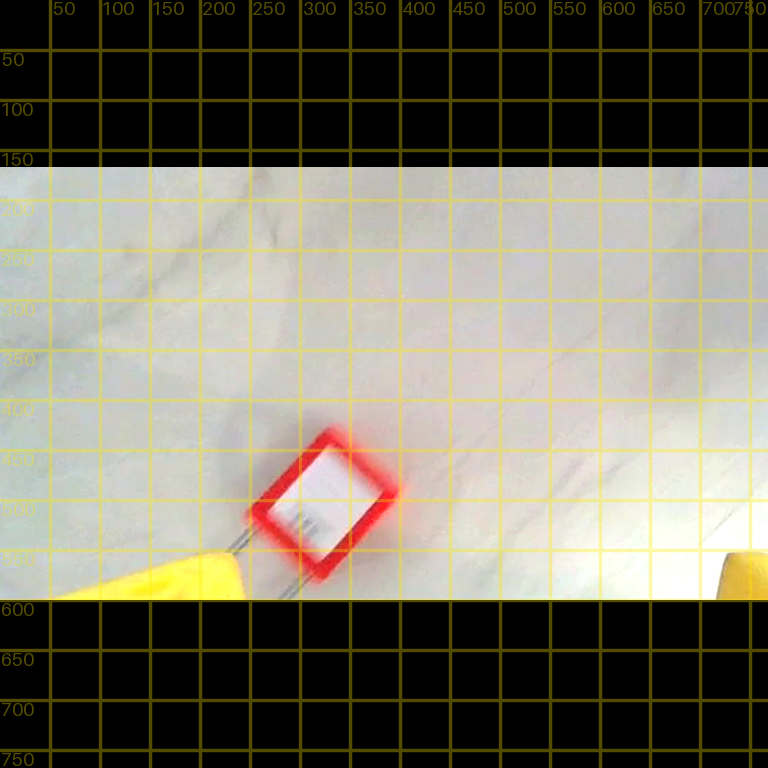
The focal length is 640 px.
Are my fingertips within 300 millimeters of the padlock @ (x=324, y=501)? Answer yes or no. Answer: yes
